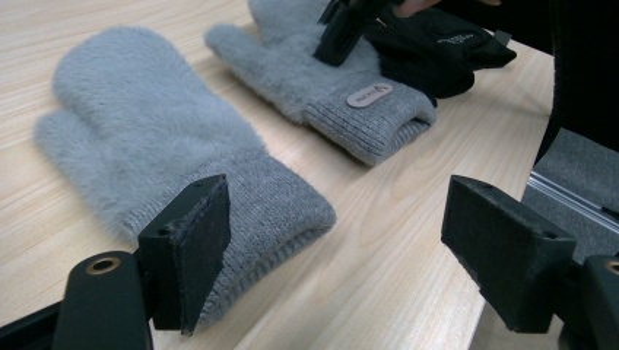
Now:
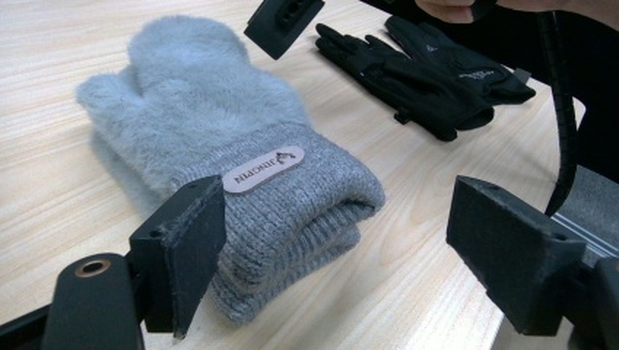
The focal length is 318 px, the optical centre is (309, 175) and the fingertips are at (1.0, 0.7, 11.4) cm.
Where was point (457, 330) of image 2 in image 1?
[443, 308]
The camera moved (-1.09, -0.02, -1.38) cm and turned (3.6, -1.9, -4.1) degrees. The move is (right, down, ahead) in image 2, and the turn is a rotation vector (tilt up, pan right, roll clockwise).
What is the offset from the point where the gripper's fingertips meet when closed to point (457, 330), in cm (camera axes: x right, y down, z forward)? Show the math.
Same point in image 1: (443, 308)
Lens distortion: small
With the camera's turn undone = (443, 308) rotated by (-3.6, 1.9, 4.1) degrees = (449, 344)
Parallax in y = 344 − 330 = 14 px
Pixels from centre = 344 − 175 = 169 px
Depth = (focal length × move down − pixels from centre × move ahead) / parallax = (318 × (-0.02) − 169 × (-1.38)) / 14 = (-6.36 − (-233.22)) / 14 = 226.86 / 14 = 16.2 cm
Right of the camera = (x − centre x) × depth / focal length = (457 − 309) × 16.2 / 318 = 7.5 cm
Down from the camera = (y − centre y) × depth / focal length = (330 − 175) × 16.2 / 318 = 7.9 cm
Offset = (right, down, depth) − fingertips = (7.5, 7.9, 16.2) − (1.0, 0.7, 11.4) = (6.5, 7.2, 4.8) cm
If I closed now, would that point be between the fingertips? no
